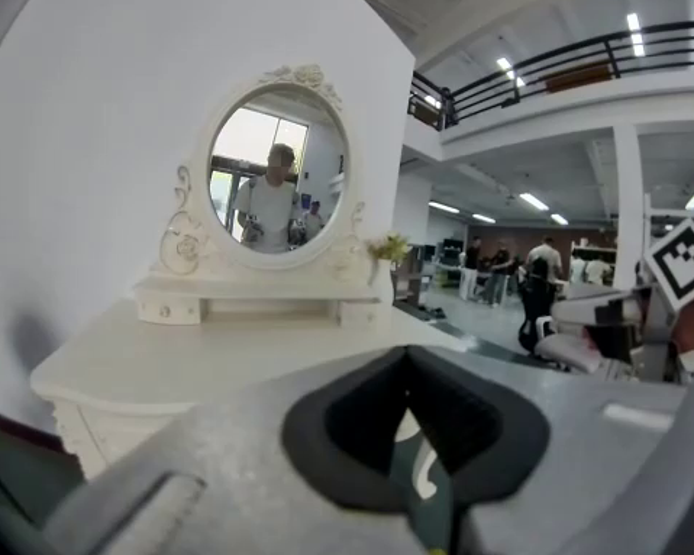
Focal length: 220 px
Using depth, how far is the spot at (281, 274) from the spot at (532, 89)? roughly 3.690m
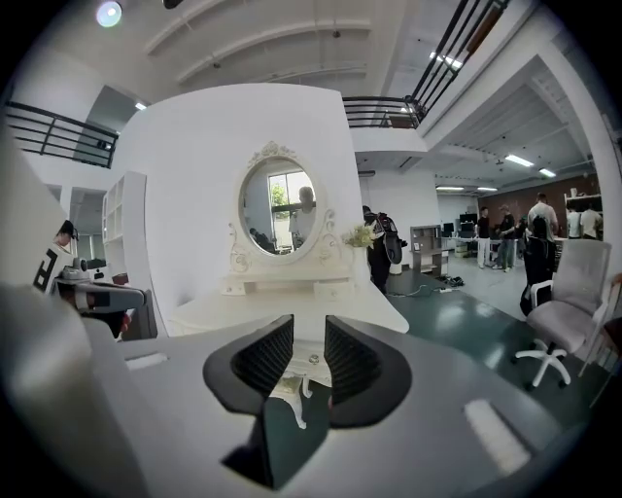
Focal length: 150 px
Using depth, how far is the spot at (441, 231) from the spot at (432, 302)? roughly 2.729m
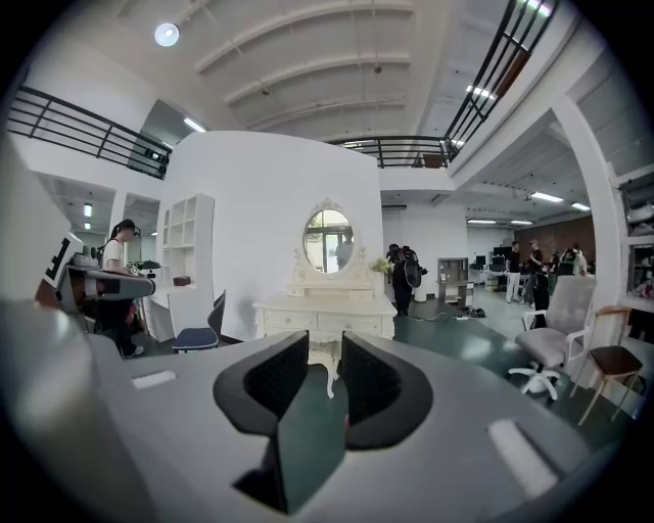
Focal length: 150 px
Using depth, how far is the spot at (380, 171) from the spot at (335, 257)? roughly 2.490m
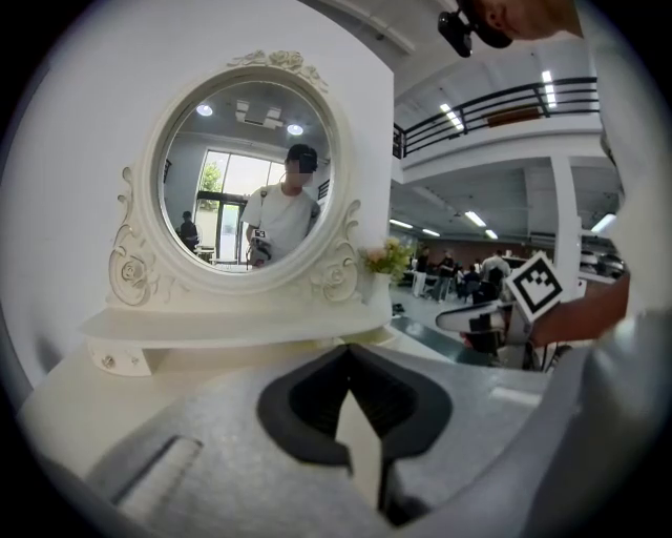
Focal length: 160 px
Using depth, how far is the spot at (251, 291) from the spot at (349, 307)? roughly 0.298m
